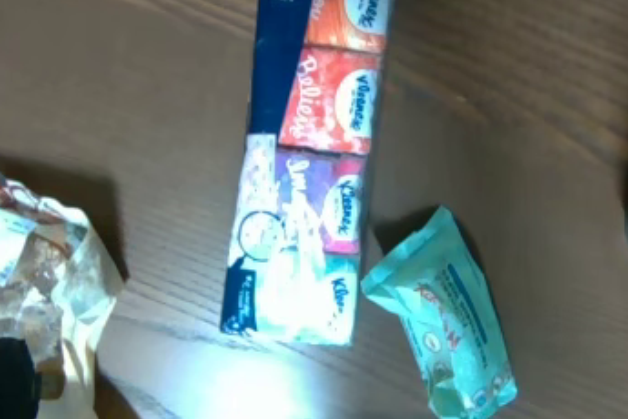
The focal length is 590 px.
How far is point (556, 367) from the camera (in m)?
0.383
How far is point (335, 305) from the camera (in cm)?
32.5
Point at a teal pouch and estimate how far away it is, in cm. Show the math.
Pixel: (426, 283)
Edges: (411, 346), (490, 300)
Size in pixels = √((490 - 411)² + (346 - 300)²) = 91 px
Physical size ≈ 5.5 cm
Depth = focal length × physical size / size in pixels = 590 × 5.5 / 91 = 35.7 cm
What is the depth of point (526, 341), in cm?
38.3
